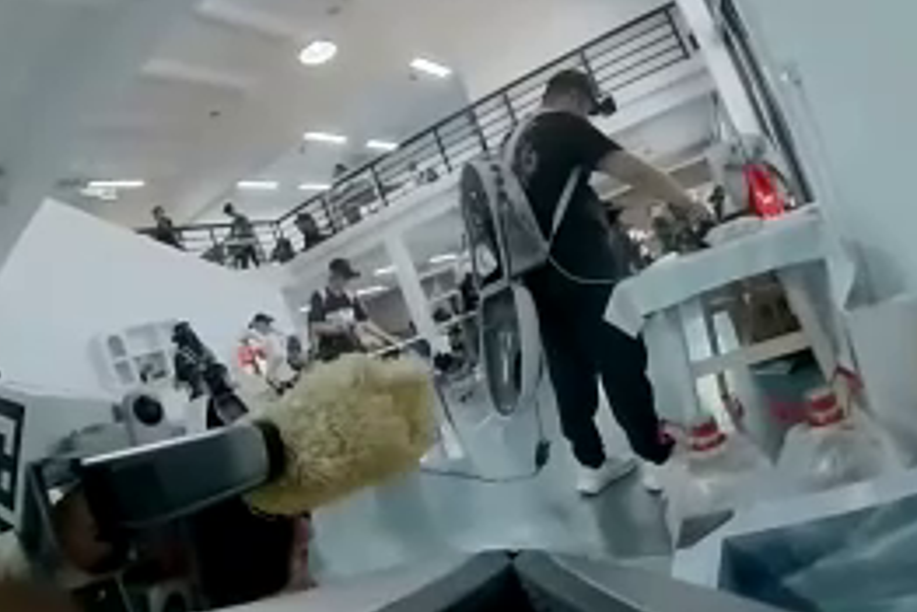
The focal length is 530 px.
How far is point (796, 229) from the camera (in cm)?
130.8
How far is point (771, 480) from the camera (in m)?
1.044
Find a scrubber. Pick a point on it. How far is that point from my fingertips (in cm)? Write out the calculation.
Where the fingertips would meet: pixel (492, 544), depth ≈ 10.7 cm
Scrubber: pixel (337, 428), depth ≈ 18.0 cm
Ahead = object depth − fingertip depth = 18.0 − 10.7 = 7.3 cm
Right of the fingertips ≈ -6.0 cm
Down from the fingertips ≈ -0.5 cm
Total distance = √(ahead² + right² + down²) = √(7.3² + (-6.0)² + (-0.5)²) = 9.5 cm
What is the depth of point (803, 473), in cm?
97.8
